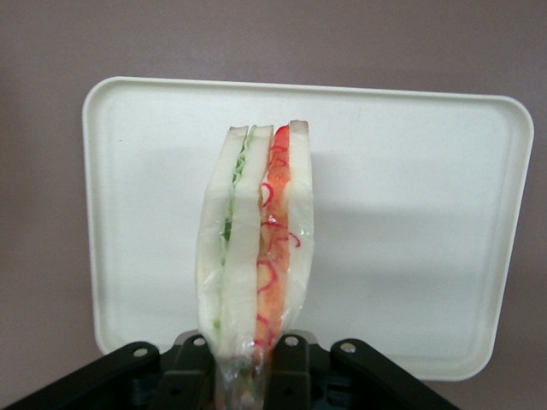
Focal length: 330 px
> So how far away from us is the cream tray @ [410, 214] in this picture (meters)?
It's 0.300 meters away.
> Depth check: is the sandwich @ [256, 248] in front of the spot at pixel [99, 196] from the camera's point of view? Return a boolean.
True
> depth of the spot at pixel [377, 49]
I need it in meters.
Close to 0.275 meters.
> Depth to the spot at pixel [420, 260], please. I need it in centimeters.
The depth is 30.8 centimeters.
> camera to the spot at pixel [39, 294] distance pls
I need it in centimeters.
I'd estimate 32.0 centimeters.
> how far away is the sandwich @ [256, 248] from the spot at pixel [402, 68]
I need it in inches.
Close to 9.0 inches.
